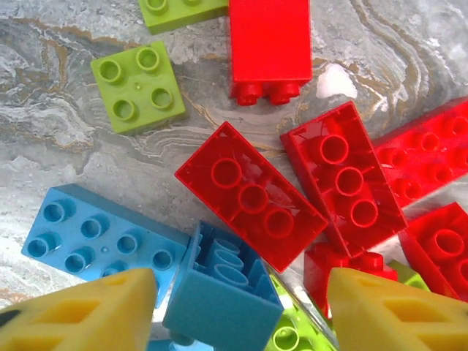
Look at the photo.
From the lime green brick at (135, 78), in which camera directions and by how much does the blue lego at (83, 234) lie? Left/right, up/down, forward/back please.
Left 0.9 inches, then down 2.6 inches, then forward 0.1 inches
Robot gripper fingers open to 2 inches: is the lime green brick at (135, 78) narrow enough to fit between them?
Yes
